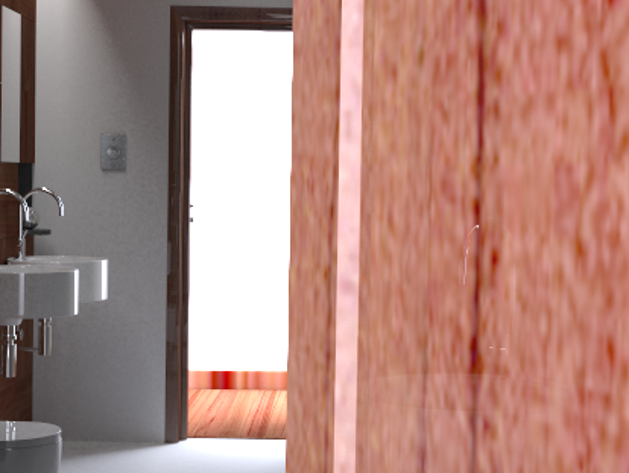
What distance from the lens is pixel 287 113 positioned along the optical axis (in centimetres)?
366

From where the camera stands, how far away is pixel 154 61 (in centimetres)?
367

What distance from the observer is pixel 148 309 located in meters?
3.69

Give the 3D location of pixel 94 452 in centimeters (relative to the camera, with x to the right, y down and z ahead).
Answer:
(-60, 59, 371)

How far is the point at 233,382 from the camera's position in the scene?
3.70 m

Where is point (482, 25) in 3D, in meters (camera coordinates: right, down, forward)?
(0.09, -0.12, 0.75)

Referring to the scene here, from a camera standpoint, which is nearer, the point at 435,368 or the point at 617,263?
the point at 617,263

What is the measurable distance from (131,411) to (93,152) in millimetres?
711

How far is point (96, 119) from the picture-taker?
12.1 feet

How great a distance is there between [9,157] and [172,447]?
2.96 feet

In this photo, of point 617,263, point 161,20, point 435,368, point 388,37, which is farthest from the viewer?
point 161,20

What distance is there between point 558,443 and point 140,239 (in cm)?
307

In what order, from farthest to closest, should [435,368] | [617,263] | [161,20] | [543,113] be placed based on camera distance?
[161,20] > [435,368] > [543,113] > [617,263]

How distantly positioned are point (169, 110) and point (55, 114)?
307 mm

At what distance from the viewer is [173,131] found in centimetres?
367

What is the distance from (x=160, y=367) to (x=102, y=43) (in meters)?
0.89

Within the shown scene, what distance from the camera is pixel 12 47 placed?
3.67 metres

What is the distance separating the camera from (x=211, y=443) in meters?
3.70

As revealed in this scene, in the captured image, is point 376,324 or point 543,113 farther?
point 376,324

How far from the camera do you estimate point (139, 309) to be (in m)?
3.69

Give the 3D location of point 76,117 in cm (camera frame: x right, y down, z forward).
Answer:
(-64, -32, 367)

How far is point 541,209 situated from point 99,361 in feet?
10.2
